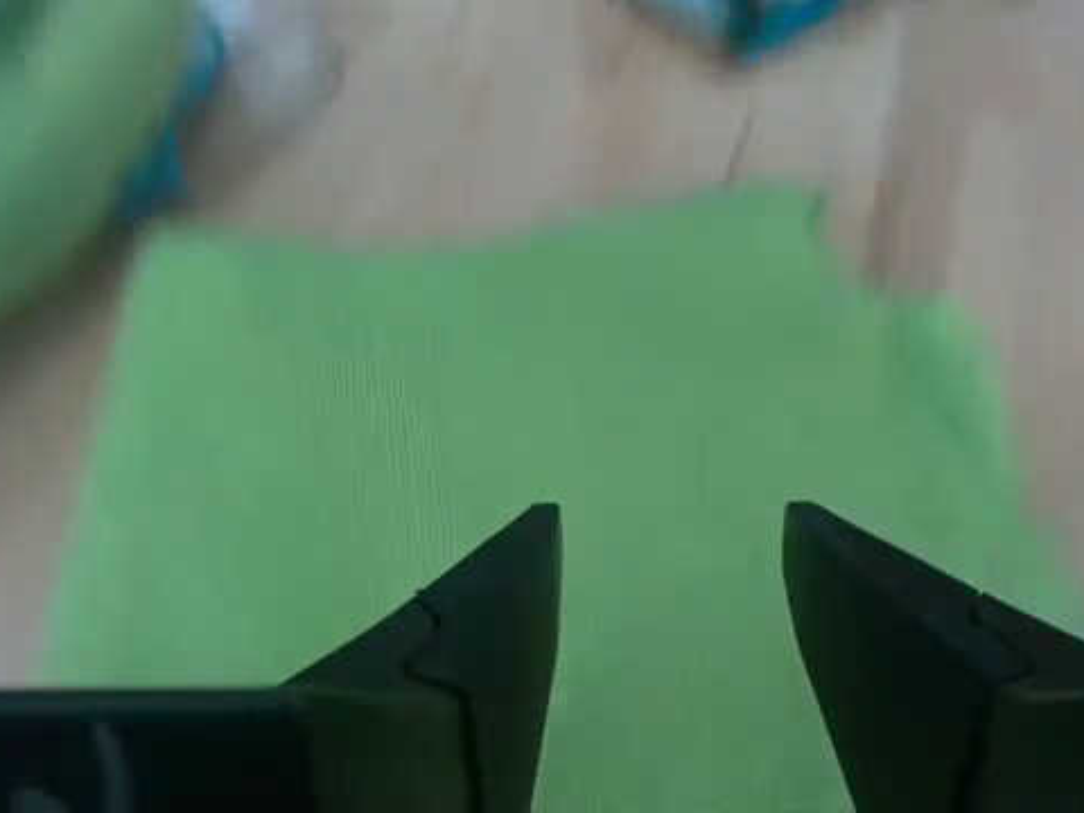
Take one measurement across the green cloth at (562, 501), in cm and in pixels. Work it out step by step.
True size ≈ 23.5 cm
Edge pixels: (84, 501), (1019, 501)
Size in pixels = 1019 - 84 = 935 px
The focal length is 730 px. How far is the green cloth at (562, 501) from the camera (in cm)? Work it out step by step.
Distance from the camera = focal length · true size / size in pixels = 730 · 23.5 / 935 = 18.3 cm
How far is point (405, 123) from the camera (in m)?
0.248
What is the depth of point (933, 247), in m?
0.225
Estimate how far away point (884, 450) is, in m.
0.189
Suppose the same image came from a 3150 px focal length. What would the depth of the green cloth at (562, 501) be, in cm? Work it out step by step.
Distance from the camera = focal length · true size / size in pixels = 3150 · 23.5 / 935 = 79.2 cm
